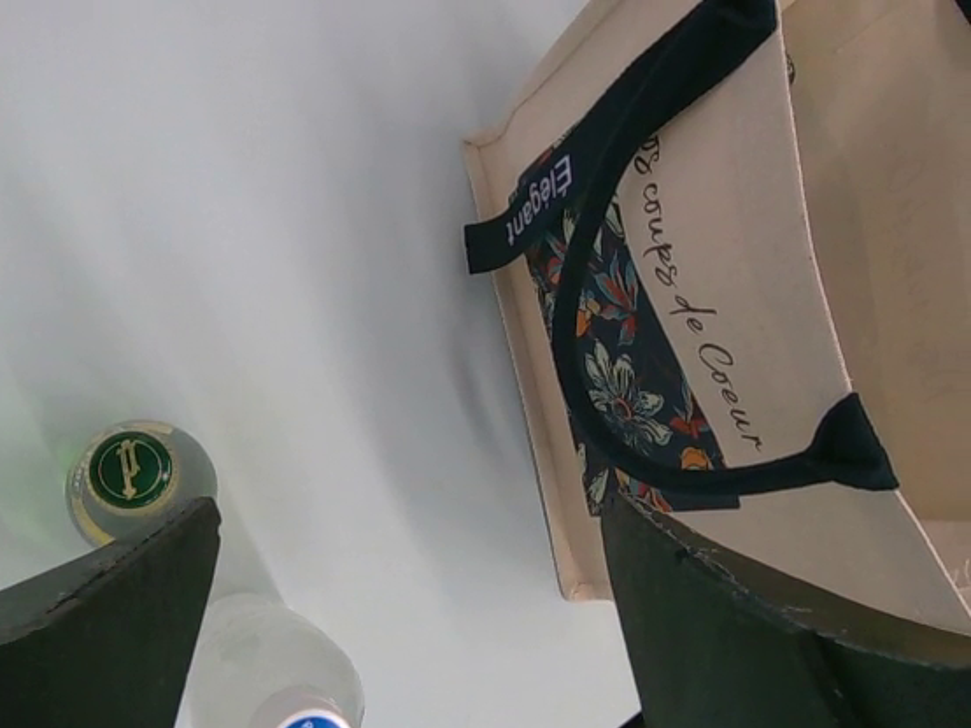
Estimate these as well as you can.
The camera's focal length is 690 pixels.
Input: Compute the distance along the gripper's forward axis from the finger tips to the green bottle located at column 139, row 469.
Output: About 4.7 cm.
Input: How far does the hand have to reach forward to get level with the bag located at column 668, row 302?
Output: About 16.9 cm.
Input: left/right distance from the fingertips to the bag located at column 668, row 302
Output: 12.2 cm right.
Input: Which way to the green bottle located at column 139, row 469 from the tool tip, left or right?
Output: Left.
